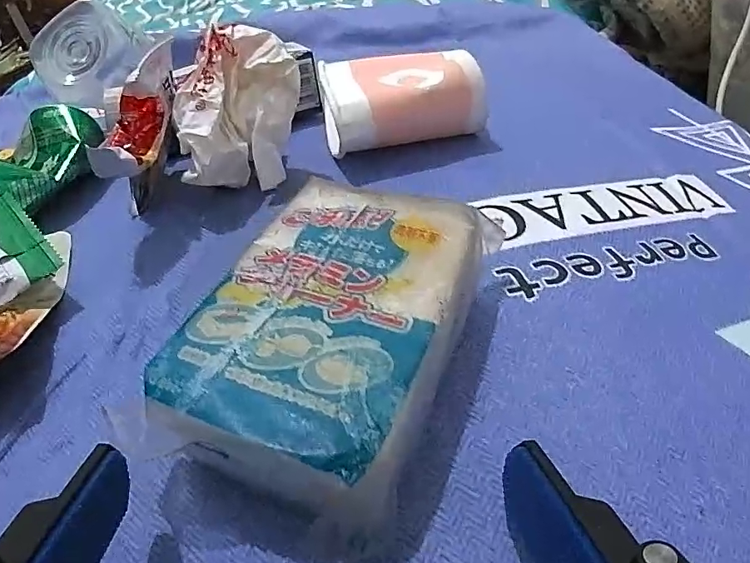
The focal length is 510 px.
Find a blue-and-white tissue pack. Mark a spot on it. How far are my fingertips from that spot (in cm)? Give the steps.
Where the fingertips would meet: pixel (319, 460), depth ≈ 12.9 cm
Blue-and-white tissue pack: pixel (315, 334), depth ≈ 12.2 cm
Forward = object depth - fingertip depth = 12.2 - 12.9 = -0.7 cm
Right of the fingertips ≈ -0.1 cm
Down from the fingertips ≈ -3.3 cm
Straight-line distance = √(forward² + right² + down²) = √((-0.7)² + (-0.1)² + (-3.3)²) = 3.4 cm
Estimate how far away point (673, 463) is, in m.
0.114
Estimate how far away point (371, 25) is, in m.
0.466
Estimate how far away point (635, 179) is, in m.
0.213
